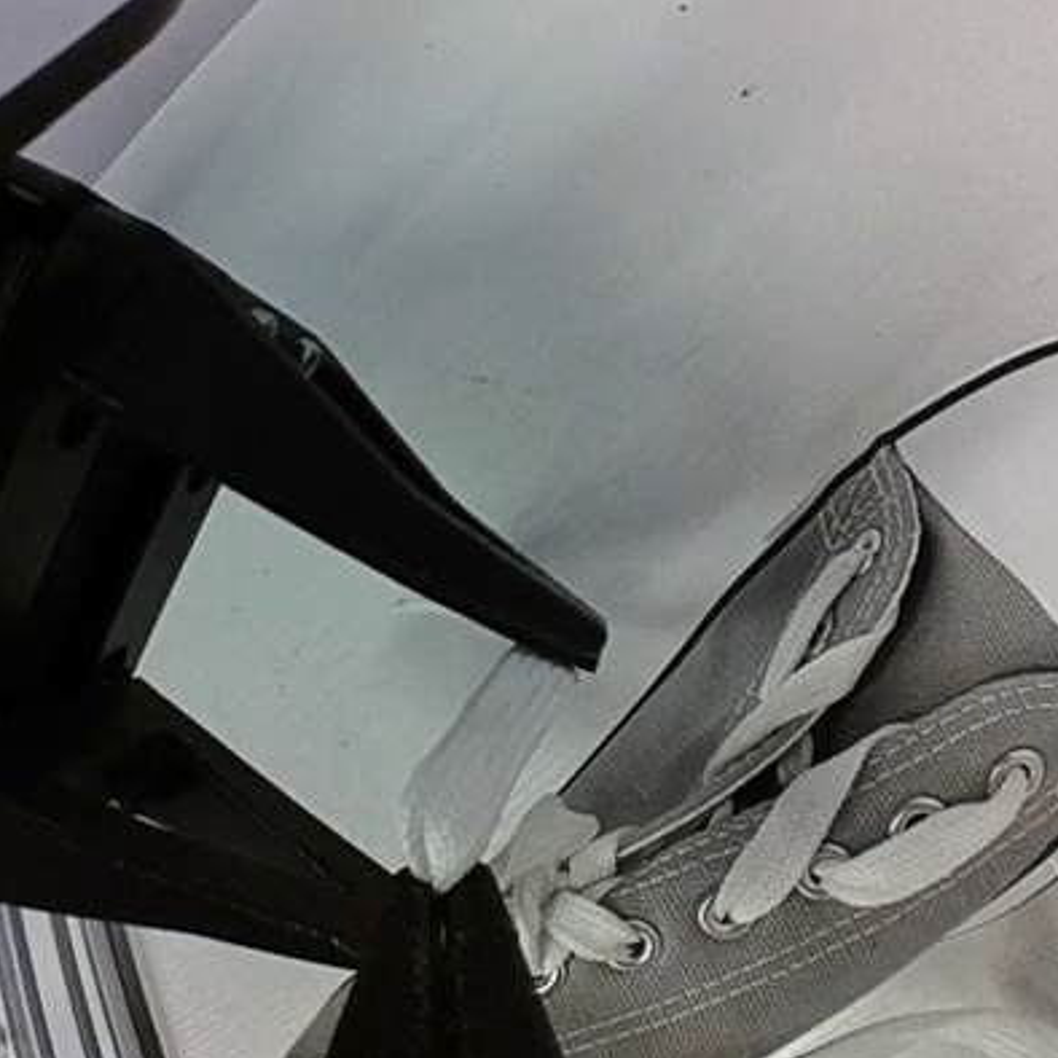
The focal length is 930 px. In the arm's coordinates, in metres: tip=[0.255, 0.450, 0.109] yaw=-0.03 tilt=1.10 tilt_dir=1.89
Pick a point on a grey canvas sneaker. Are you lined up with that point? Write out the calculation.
Grey canvas sneaker: at (984, 643)
Going straight down, the gripper lands at: (651, 891)
Error right in the picture ≈ 0.056 m
Error up in the picture ≈ 0.031 m
Picture right, in the arm's axes = (cos(yaw), sin(yaw)) = (cos(-0.03), sin(-0.03)) = (1.000, -0.030)
Picture up, in the arm's axes = (-sin(yaw), cos(yaw)) = (0.030, 1.000)
Move = error right · picture right + error up · picture up = 0.056 · (1.000, -0.030) + 0.031 · (0.030, 1.000) = (0.057, 0.029) m
Goal = tip + move = (0.255, 0.450) + (0.057, 0.029) = (0.312, 0.479) m
Distance to move = √(0.057² + 0.029²) = 0.064 m
Lined up (within 0.02 m)? 0.064 ≥ 0.02, so no
